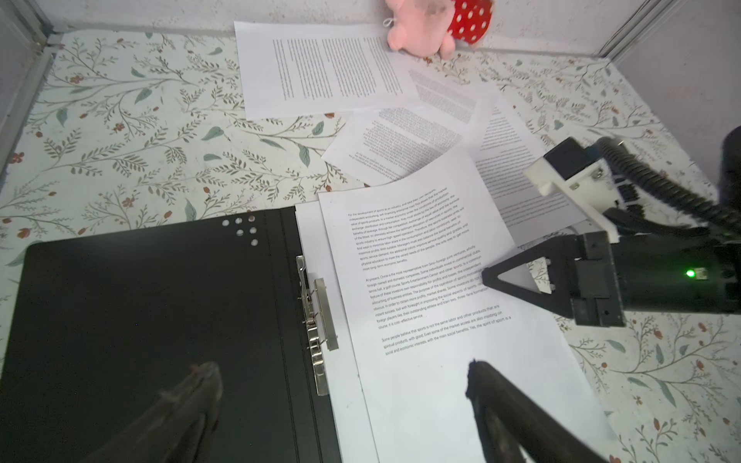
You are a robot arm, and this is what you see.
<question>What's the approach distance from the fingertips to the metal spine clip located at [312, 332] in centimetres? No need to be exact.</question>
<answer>14 cm</answer>
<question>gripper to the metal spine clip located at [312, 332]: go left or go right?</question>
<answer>left</answer>
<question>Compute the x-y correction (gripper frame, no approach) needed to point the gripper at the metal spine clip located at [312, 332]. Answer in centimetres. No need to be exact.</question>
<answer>left by 4 cm, then down by 13 cm</answer>
